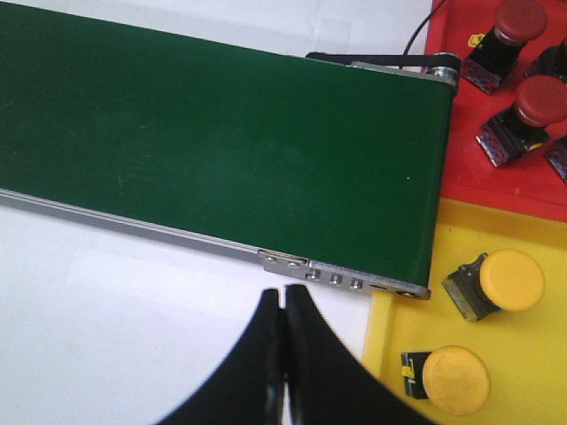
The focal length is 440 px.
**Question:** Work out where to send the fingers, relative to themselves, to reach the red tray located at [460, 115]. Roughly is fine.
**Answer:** For the jaws to reach the red tray located at [460, 115], they need to travel 153 millimeters right, 7 millimeters up and 291 millimeters forward.

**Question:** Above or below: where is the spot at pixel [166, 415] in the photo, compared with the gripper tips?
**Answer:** The spot at pixel [166, 415] appears below the gripper tips in the photo.

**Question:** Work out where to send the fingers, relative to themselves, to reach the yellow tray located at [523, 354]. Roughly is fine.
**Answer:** For the jaws to reach the yellow tray located at [523, 354], they need to travel 175 millimeters right, 148 millimeters down and 168 millimeters forward.

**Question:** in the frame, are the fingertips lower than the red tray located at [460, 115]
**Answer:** Yes.

